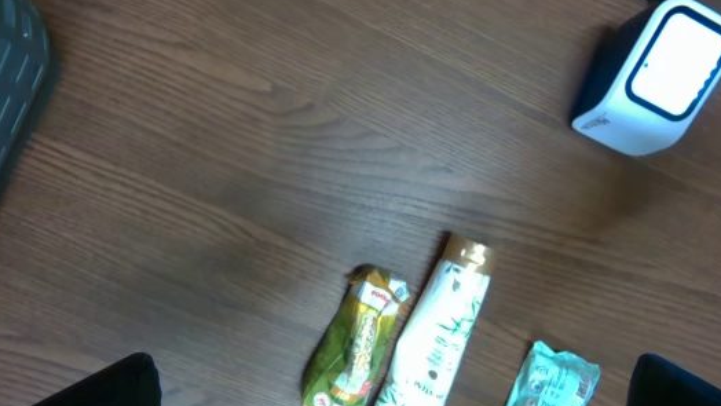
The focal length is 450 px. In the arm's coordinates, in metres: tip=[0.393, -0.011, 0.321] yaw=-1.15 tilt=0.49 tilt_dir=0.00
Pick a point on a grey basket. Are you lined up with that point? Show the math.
Grey basket: at (0, 75)
Where the gripper would land: (311, 252)
Error right in the image ~ -0.214 m
Error up in the image ~ 0.129 m
Image right, in the arm's axes = (cos(yaw), sin(yaw)) = (cos(-1.15), sin(-1.15)) = (0.408, -0.913)
Image up, in the arm's axes = (-sin(yaw), cos(yaw)) = (0.913, 0.408)
Move = error right * image right + error up * image up = -0.214 * (0.408, -0.913) + 0.129 * (0.913, 0.408) = (0.030, 0.248) m
New position = tip + move = (0.393, -0.011) + (0.030, 0.248) = (0.423, 0.237) m
Distance to move = sqrt(0.030**2 + 0.248**2) = 0.250 m
Lined up (within 0.02 m)? 0.250 >= 0.02, so no
